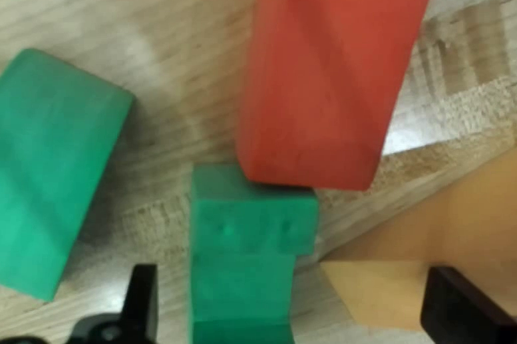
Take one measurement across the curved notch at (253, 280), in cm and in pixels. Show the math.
Actual span ≈ 3.6 cm
Endpoints: (190, 277), (292, 283)
Span in the image = √((292 − 190)² + (283 − 277)²) = 102 px
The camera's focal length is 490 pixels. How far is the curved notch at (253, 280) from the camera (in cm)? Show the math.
Depth = focal length × actual span ÷ span in the image = 490 × 3.6 ÷ 102 = 17.3 cm
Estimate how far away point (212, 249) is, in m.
0.151
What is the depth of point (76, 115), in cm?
14.3
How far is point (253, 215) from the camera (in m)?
0.146
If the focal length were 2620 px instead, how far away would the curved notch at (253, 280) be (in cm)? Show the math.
Depth = focal length × actual span ÷ span in the image = 2620 × 3.6 ÷ 102 = 92.5 cm
